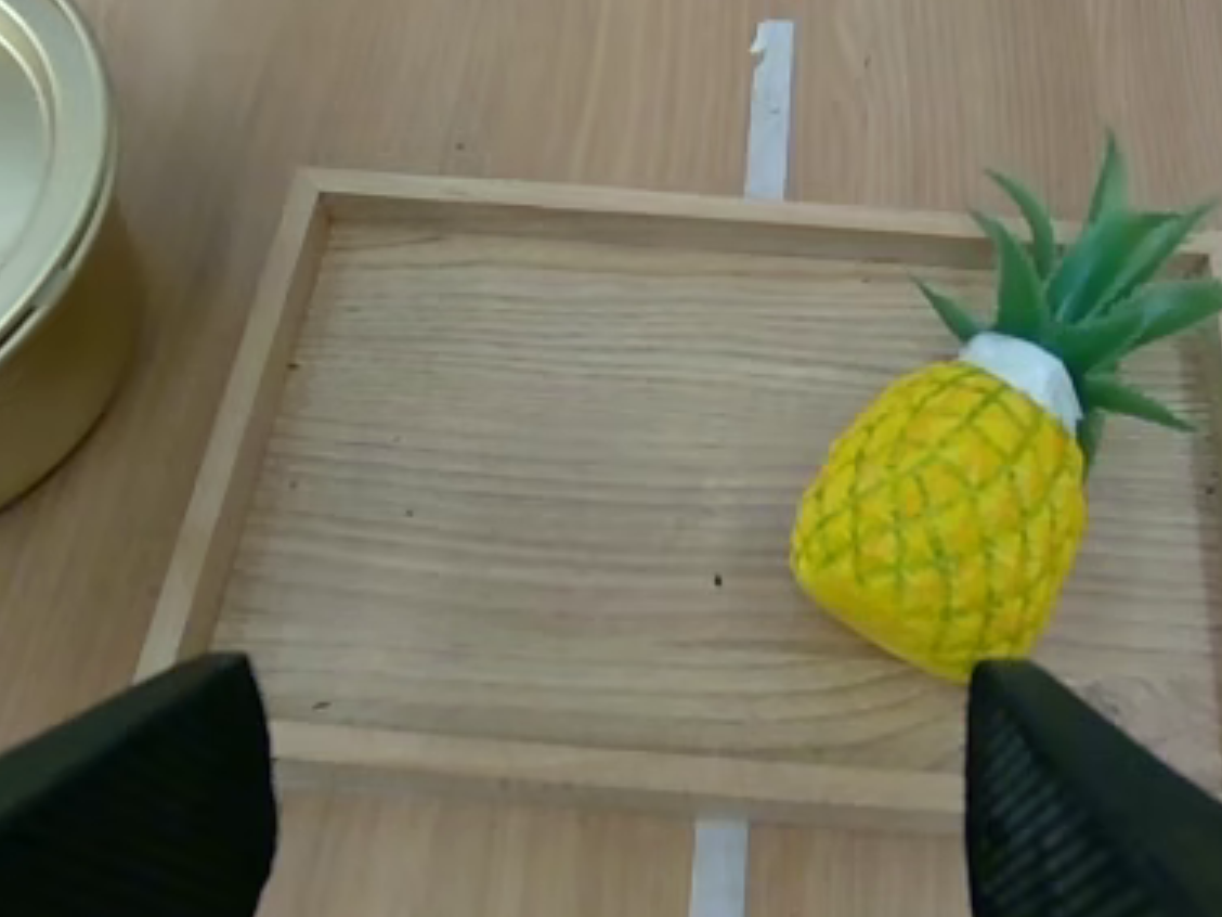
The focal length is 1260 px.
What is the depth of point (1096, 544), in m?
0.315
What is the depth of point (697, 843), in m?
0.286
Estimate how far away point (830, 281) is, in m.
0.352
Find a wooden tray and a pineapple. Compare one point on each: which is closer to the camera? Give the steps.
Wooden tray: pixel (531, 417), depth ≈ 33.0 cm
Pineapple: pixel (940, 508), depth ≈ 25.7 cm
Depths: 25.7 < 33.0
Closer: pineapple
